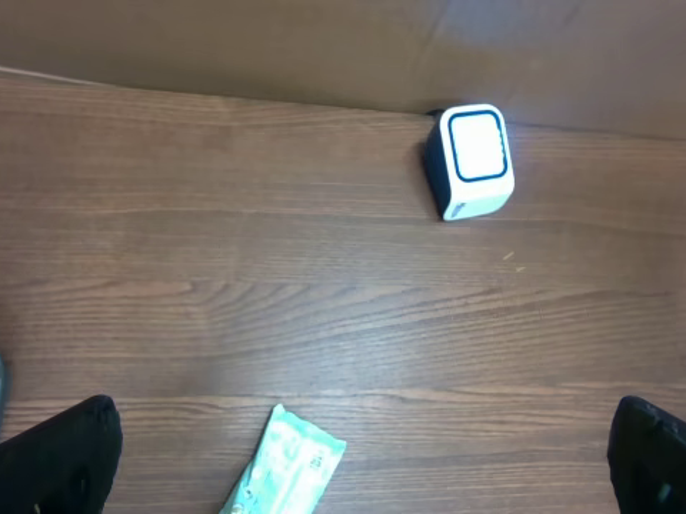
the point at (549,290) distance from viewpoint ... 598 millimeters
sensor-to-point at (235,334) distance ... 513 millimeters
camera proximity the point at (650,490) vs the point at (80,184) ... The point at (650,490)
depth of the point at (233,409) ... 486 millimeters
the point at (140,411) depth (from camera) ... 471 millimeters
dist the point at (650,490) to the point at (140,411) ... 481 millimeters
